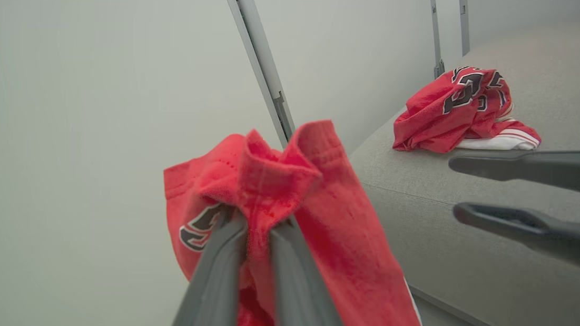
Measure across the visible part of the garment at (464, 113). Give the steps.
Actual span ≈ 13.6 cm
Edge pixels: (463, 67), (466, 147)
Span in pixels = √((466 − 463)² + (147 − 67)²) = 80 px
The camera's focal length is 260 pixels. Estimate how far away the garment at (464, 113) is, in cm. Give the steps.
Distance = focal length × actual span ÷ span in pixels = 260 × 13.6 ÷ 80 = 44.2 cm
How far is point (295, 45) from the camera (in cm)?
78.3
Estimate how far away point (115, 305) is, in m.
0.58
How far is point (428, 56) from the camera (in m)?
1.33
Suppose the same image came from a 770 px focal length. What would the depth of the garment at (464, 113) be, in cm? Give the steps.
Distance = focal length × actual span ÷ span in pixels = 770 × 13.6 ÷ 80 = 130.9 cm
